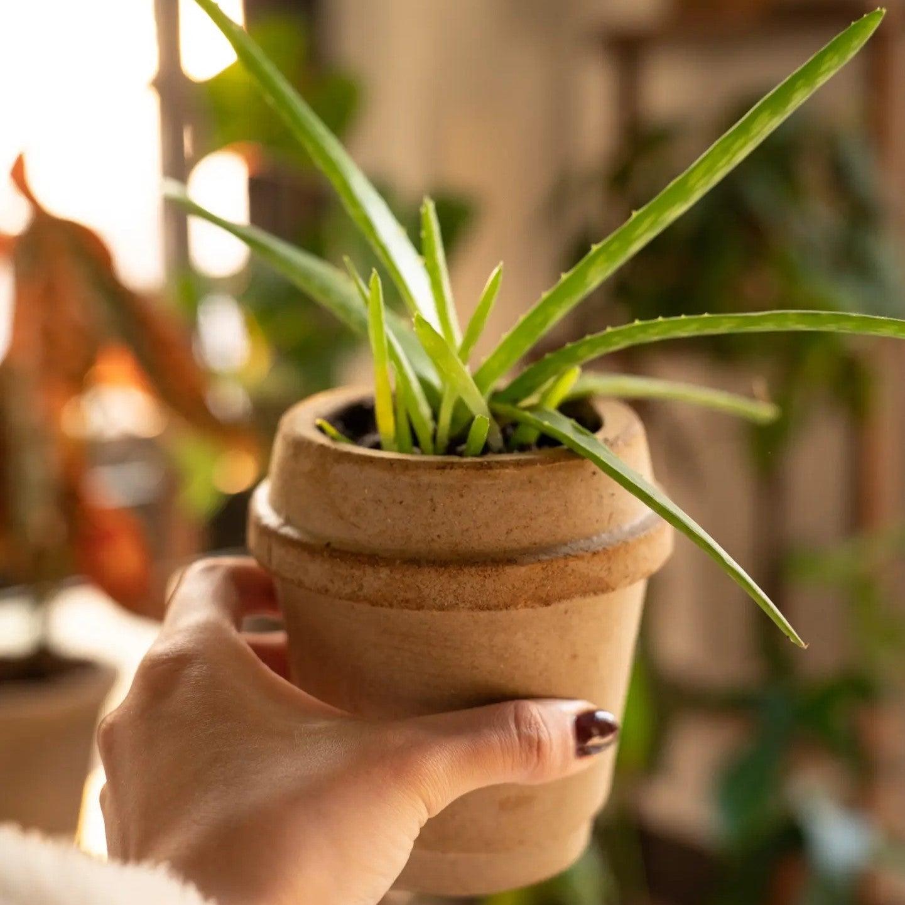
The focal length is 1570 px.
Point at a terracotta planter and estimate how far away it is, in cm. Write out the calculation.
Pixel: (463, 607)
Edges: (350, 390), (582, 850)
Span in pixels = √((582 − 350)² + (850 − 390)²) = 515 px
Physical span ≈ 11.3 cm
Distance from the camera = focal length × physical span ÷ span in pixels = 1570 × 11.3 ÷ 515 = 34.4 cm
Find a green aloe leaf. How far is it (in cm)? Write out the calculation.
Pixel: (677, 198)
Edges: (478, 379), (883, 14)
Span in pixels = √((883 − 478)² + (379 − 14)²) = 545 px
Physical span ≈ 11.7 cm
Distance from the camera = focal length × physical span ÷ span in pixels = 1570 × 11.7 ÷ 545 = 33.7 cm
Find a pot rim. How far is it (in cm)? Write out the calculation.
Pixel: (492, 461)
Edges: (281, 426), (636, 429)
Span in pixels = √((636 − 281)² + (429 − 426)²) = 355 px
Physical span ≈ 7.9 cm
Distance from the camera = focal length × physical span ÷ span in pixels = 1570 × 7.9 ÷ 355 = 34.9 cm
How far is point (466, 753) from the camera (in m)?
0.330
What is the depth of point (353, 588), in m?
0.334
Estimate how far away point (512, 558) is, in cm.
33.2
